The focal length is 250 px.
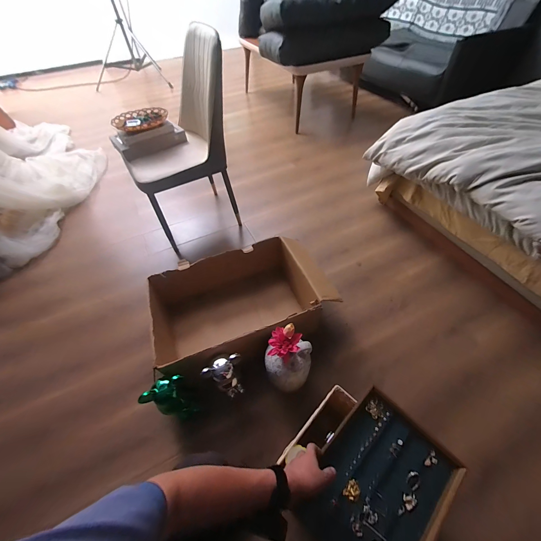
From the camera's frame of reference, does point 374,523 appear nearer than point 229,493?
No

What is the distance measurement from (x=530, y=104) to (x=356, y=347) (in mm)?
1400

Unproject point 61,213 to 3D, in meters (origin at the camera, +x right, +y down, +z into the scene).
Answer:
(-1.355, -0.366, 1.588)

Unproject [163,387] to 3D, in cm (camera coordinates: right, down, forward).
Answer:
(-33.8, 37.0, 77.5)

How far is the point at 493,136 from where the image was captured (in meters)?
1.02

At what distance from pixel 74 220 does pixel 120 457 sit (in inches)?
54.31

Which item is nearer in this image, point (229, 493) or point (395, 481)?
point (229, 493)

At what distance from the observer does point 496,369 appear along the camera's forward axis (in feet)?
3.41

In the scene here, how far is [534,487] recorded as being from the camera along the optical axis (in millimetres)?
959

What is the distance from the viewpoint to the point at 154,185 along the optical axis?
110.5 cm

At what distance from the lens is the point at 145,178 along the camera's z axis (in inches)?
42.52

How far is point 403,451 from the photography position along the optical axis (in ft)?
1.95

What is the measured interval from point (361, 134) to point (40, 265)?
2.65 meters

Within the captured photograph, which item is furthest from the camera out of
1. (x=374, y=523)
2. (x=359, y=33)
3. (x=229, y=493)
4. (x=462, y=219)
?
(x=359, y=33)

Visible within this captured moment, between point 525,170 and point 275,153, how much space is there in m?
1.61

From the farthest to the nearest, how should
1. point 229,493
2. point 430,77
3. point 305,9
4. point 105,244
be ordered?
point 430,77, point 305,9, point 105,244, point 229,493

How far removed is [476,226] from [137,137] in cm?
159.8

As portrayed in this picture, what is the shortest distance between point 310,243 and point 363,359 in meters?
0.72

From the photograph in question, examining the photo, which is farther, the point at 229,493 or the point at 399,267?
the point at 399,267

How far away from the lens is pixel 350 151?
6.947 feet

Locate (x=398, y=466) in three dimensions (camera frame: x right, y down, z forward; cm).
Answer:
(30.2, 46.3, 58.0)

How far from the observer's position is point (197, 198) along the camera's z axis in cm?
167.4

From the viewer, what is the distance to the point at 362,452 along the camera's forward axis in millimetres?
593
